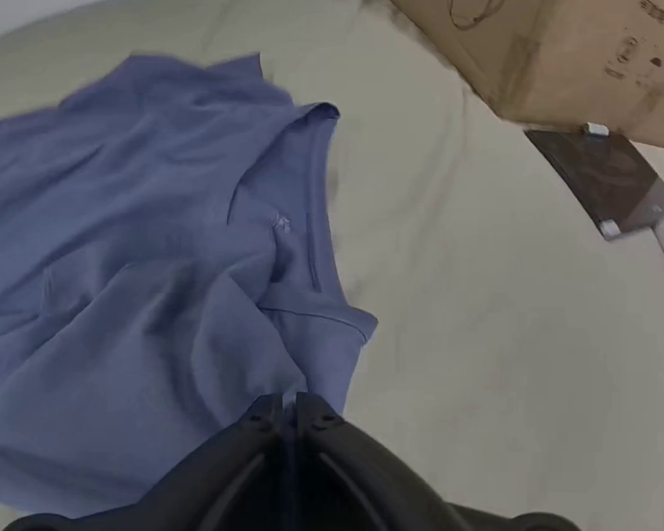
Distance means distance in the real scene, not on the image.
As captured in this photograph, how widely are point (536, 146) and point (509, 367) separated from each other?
0.272m

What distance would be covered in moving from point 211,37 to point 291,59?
0.448ft

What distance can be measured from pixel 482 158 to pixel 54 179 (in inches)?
15.70

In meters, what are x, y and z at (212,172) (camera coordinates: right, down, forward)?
(-0.087, -0.069, 0.246)

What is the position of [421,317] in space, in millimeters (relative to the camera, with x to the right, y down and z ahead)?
(60, 35, 232)

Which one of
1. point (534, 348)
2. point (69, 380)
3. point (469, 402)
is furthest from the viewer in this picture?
point (534, 348)

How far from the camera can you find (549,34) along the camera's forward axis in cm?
27.8

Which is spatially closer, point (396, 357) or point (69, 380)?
point (69, 380)

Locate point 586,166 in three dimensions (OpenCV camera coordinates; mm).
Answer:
(313, -115, 353)

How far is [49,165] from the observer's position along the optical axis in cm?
23.5

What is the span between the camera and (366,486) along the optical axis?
0.212ft

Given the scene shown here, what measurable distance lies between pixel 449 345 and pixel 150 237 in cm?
21.1

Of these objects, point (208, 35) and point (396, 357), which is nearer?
point (396, 357)

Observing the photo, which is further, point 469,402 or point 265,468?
point 469,402

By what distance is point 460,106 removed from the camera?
0.371 m

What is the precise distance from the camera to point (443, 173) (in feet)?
1.002

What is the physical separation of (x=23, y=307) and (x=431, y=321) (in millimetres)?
281

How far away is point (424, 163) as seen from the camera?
309 millimetres

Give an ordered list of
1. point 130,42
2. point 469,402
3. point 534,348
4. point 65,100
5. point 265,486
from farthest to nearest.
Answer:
point 130,42, point 65,100, point 534,348, point 469,402, point 265,486

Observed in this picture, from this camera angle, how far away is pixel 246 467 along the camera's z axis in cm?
7.0

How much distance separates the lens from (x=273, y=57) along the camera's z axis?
382mm

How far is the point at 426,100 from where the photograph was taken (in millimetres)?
367

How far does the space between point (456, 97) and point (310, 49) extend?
0.193 meters
